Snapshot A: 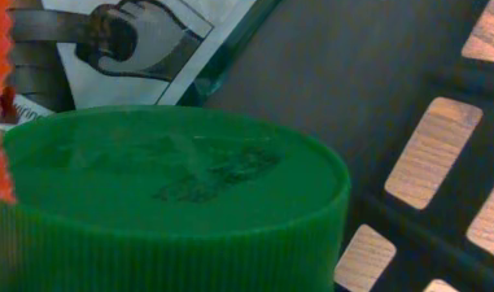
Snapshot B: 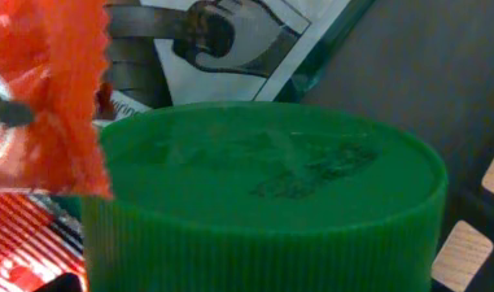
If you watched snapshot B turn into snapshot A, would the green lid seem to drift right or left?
left
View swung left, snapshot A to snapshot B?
yes
